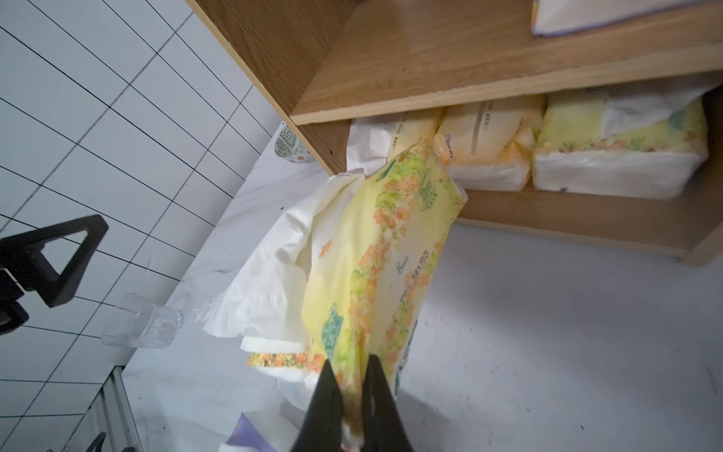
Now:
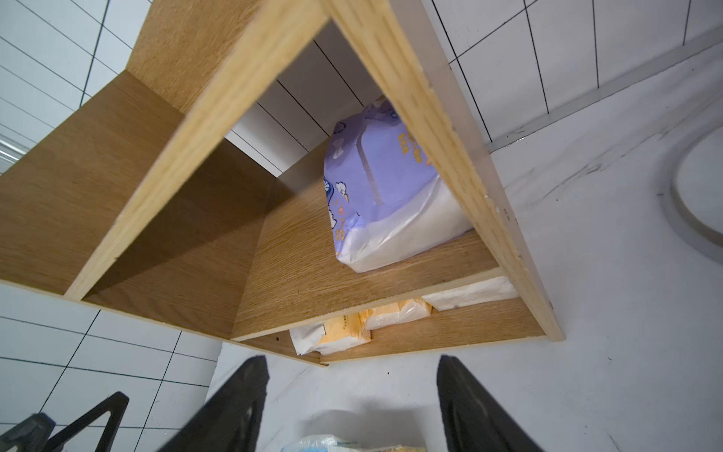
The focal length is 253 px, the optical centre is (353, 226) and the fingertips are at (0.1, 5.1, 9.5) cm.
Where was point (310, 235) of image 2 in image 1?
[436, 13]
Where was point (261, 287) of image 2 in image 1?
[341, 70]
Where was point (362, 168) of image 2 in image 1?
out of view
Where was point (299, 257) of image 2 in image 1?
[411, 36]
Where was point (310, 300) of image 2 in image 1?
[422, 77]
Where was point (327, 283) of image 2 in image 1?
[458, 58]
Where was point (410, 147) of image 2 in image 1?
out of view
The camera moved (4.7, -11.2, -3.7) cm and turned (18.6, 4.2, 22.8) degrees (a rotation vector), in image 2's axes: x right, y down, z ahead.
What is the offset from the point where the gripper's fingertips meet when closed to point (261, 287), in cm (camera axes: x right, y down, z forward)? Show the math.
In image 1: (341, 70)
Lens distortion: small, but non-square pixels can throw off triangulation
Depth ~ 31.7 cm
Right of the camera ~ -11.5 cm
Down from the camera ~ 7.1 cm
Offset = (right, down, depth) - fingertips = (-11.5, 7.1, 31.7) - (0.1, 5.1, 9.5) = (-11.6, 2.0, 22.2) cm
Between the fingers? no
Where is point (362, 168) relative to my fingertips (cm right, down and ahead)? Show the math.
In image 1: out of view, so can't triangulate
Depth ~ 18.6 cm
Right of the camera ~ 0.6 cm
Down from the camera ~ -3.9 cm
Offset = (right, down, depth) - fingertips = (0.6, -3.9, 18.6) - (0.1, 5.1, 9.5) = (0.5, -9.0, 9.1) cm
Between the fingers? no
